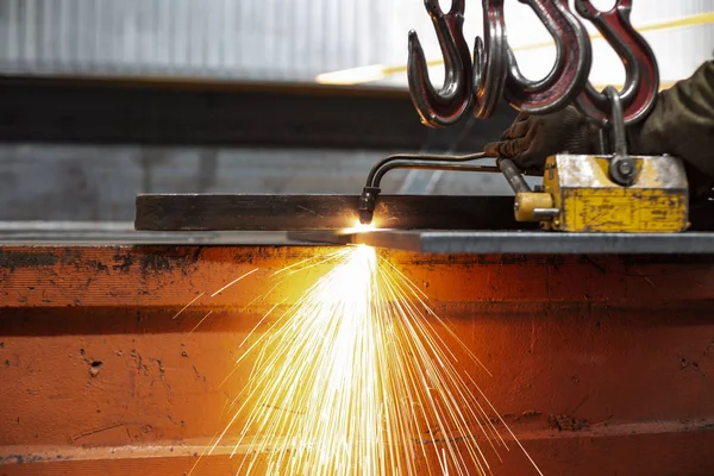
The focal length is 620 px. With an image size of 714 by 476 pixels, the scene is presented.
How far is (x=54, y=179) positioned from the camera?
3398 mm

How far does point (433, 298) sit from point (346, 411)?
0.36 meters

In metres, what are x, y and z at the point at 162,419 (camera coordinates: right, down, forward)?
(-0.47, 0.44, 1.50)

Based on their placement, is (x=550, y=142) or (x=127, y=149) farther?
(x=127, y=149)

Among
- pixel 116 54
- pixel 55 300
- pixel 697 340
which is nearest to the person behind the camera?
pixel 55 300

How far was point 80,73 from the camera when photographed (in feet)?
10.3

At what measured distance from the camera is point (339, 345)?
62.0 inches

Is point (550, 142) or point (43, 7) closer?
point (550, 142)

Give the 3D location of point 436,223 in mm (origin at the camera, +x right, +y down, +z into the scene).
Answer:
(200, -38, 1573)

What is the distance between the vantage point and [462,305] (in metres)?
1.58

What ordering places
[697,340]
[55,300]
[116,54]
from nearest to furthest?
1. [55,300]
2. [697,340]
3. [116,54]

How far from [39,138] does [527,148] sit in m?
2.85

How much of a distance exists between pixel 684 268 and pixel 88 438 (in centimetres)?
156

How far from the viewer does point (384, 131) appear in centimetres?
363

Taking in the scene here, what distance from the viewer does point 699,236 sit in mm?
1085

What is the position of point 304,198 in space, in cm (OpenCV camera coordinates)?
(-13, -10, 149)

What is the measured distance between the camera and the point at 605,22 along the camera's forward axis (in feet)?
4.47

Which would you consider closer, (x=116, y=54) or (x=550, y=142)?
(x=550, y=142)

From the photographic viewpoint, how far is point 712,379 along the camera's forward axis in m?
1.71

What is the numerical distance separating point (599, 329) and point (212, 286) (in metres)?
1.01

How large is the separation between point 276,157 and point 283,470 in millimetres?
2303

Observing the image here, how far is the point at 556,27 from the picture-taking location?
1307 millimetres

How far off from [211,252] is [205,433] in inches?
17.6
